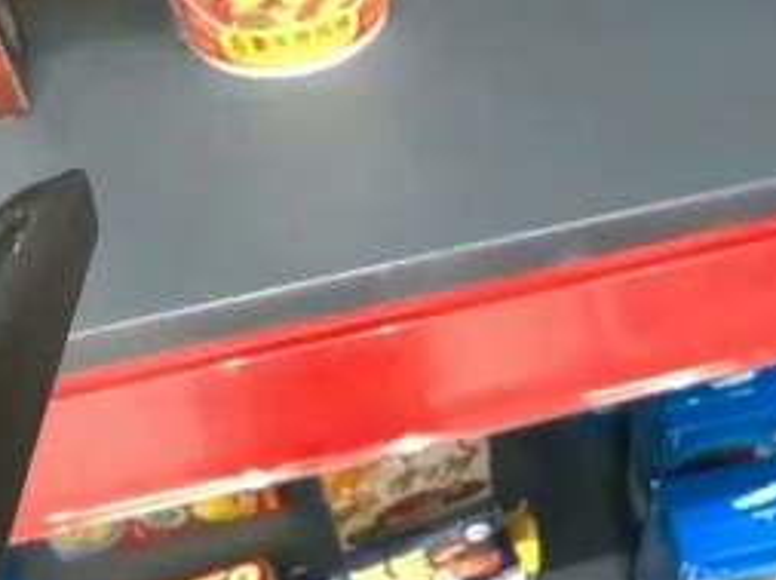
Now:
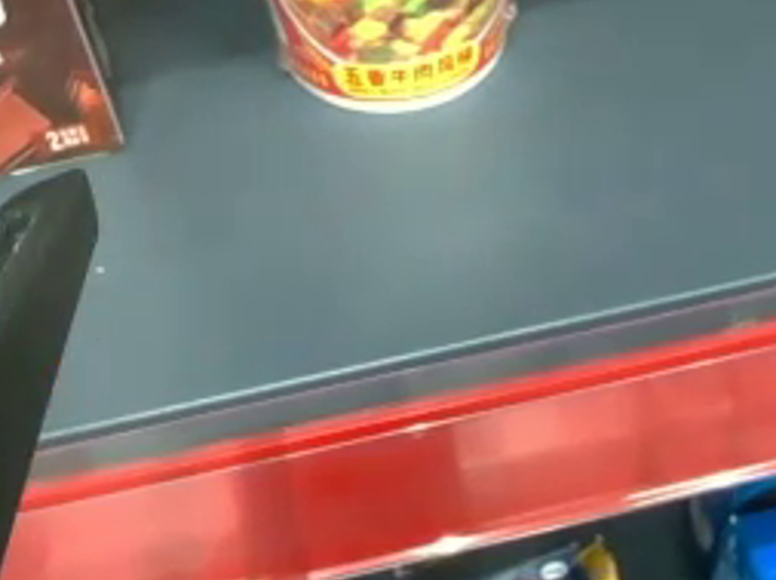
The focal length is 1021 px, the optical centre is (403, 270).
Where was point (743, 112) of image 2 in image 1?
[603, 72]
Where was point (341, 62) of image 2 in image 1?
[226, 30]
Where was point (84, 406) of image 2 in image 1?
out of view
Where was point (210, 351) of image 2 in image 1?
[91, 288]
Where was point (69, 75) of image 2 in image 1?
out of view
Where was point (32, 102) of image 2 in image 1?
out of view
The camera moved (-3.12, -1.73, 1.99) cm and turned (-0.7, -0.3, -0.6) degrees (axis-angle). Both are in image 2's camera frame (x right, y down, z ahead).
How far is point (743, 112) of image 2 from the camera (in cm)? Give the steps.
Match in image 1: (603, 72)
Lens distortion: small
With the camera's turn undone = (603, 72) rotated by (0.7, 0.3, 0.6) degrees = (611, 61)
Shift in x = 611 − 743 = -132 px
Pixels from centre = 611 − 403 = 208 px
Depth = (focal length × move right − pixels from centre × move ahead) / shift = (1021 × (-3.12) − 208 × 1.99) / (-132) = (-3185.52 − 413.92) / (-132) = -3599.44 / (-132) = 27.3 cm
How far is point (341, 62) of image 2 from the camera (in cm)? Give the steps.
Match in image 1: (226, 30)
Lens distortion: small
With the camera's turn undone = (226, 30) rotated by (0.7, 0.3, 0.6) degrees = (234, 15)
Shift in x = 234 − 341 = -107 px
Pixels from centre = 234 − 403 = -169 px
Depth = (focal length × move right − pixels from centre × move ahead) / shift = (1021 × (-3.12) − (-169) × 1.99) / (-107) = (-3185.52 − (-336.31)) / (-107) = -2849.21 / (-107) = 26.6 cm
